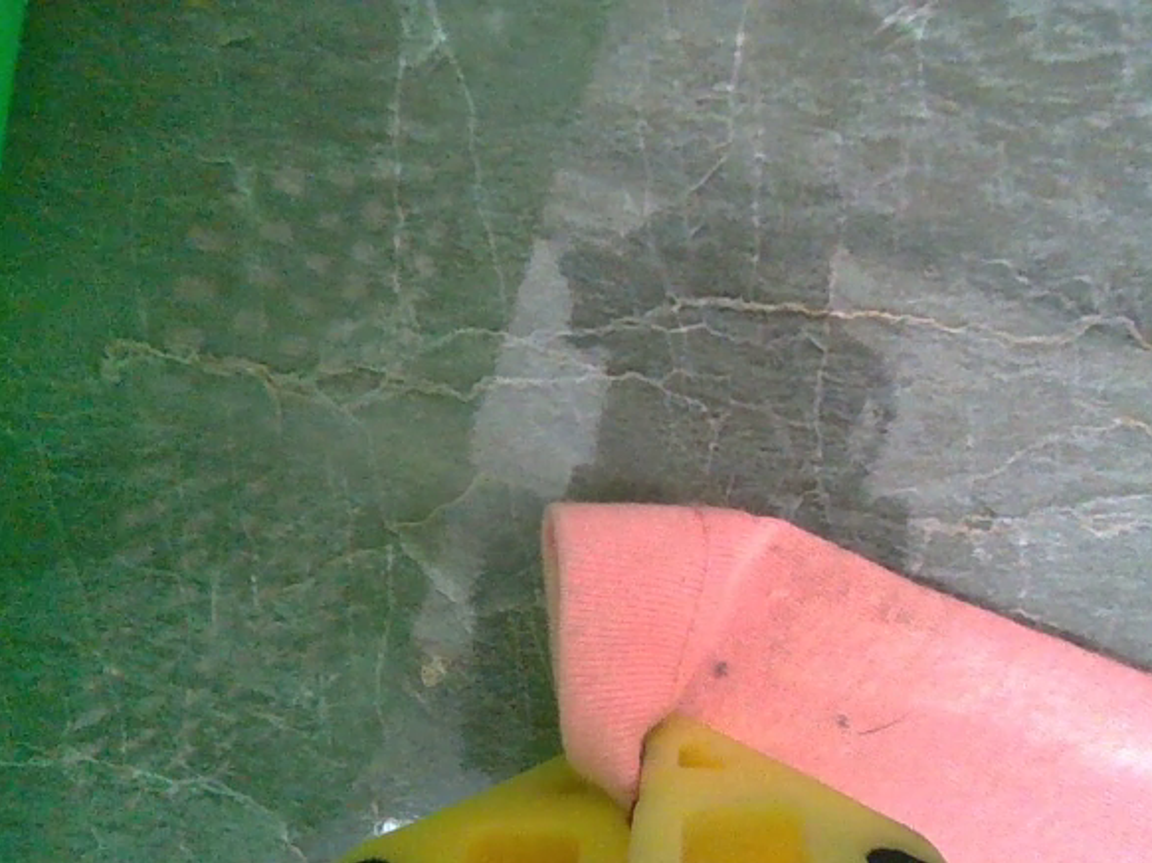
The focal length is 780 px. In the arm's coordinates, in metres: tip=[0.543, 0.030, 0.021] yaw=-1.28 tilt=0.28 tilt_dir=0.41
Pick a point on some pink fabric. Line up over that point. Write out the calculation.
Pink fabric: at (929, 693)
Going straight down, the gripper lands at: (632, 754)
Offset right in the picture ~ 0.034 m
Offset up in the picture ~ 0.011 m
Picture right, in the arm's axes = (cos(yaw), sin(yaw)) = (cos(-1.28), sin(-1.28)) = (0.287, -0.958)
Picture up, in the arm's axes = (-sin(yaw), cos(yaw)) = (0.958, 0.287)
Move = offset right * picture right + offset up * picture up = 0.034 * (0.287, -0.958) + 0.011 * (0.958, 0.287) = (0.020, -0.029) m
Goal = tip + move = (0.543, 0.030) + (0.020, -0.029) = (0.563, 0.001) m
Length of the move = sqrt(0.020**2 + (-0.029)**2) = 0.035 m
Lined up to begin with (within 0.02 m)? 0.035 >= 0.02, so no
